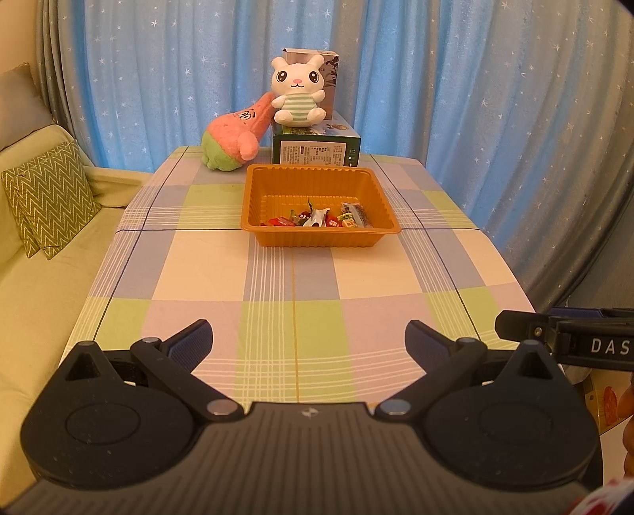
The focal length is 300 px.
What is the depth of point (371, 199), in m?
0.609
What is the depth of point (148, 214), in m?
0.574
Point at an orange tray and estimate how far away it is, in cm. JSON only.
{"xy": [317, 236], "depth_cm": 51.2}
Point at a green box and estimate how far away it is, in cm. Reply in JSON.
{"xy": [316, 153], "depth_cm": 67.0}
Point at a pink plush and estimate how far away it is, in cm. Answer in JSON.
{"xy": [234, 138], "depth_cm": 67.8}
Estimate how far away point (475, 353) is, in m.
0.080
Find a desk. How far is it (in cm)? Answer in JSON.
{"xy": [293, 285], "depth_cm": 47.0}
